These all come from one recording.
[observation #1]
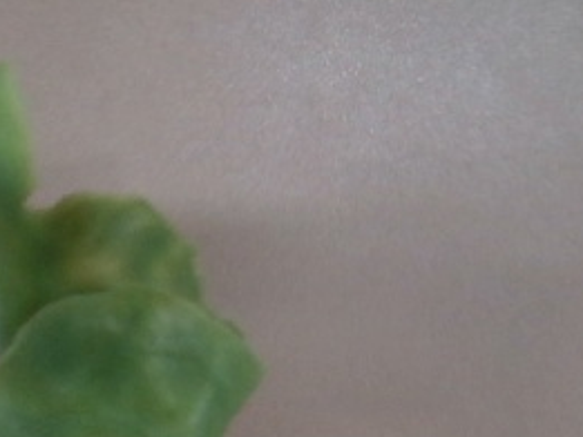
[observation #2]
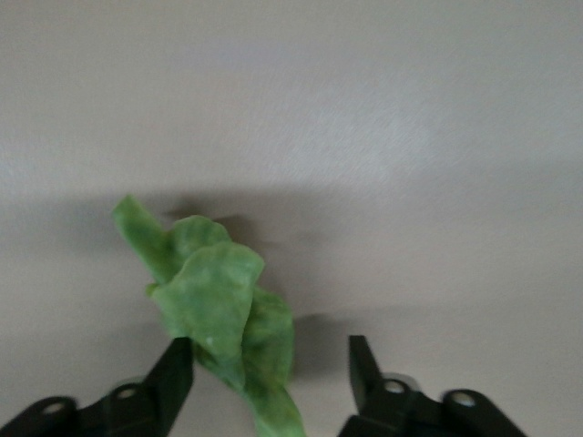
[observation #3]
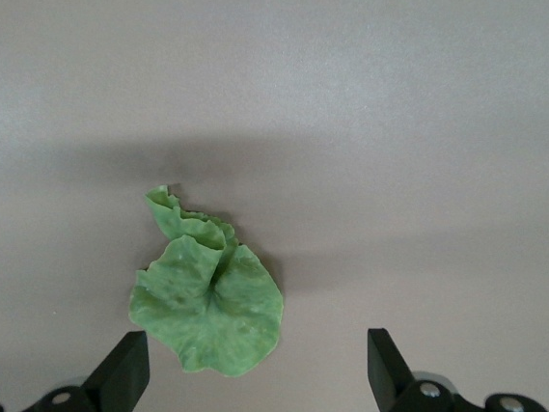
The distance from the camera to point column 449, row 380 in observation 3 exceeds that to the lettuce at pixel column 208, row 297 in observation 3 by 40 millimeters.
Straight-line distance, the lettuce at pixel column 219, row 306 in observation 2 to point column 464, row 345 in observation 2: 127 millimeters.
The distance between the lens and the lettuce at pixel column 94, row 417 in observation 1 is 154 millimeters.
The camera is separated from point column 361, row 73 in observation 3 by 242 millimeters.
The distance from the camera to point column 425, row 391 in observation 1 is 260 millimeters.
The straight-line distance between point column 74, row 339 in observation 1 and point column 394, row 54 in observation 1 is 137 millimeters.
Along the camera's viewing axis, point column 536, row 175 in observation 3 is 257 millimeters out.
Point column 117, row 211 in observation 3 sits 263 millimeters from the camera.
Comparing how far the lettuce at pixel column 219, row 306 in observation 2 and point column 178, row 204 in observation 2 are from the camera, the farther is point column 178, row 204 in observation 2.
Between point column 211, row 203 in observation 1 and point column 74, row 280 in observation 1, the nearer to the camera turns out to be point column 74, row 280 in observation 1.
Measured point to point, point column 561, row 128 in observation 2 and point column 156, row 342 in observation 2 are 222 millimeters apart.
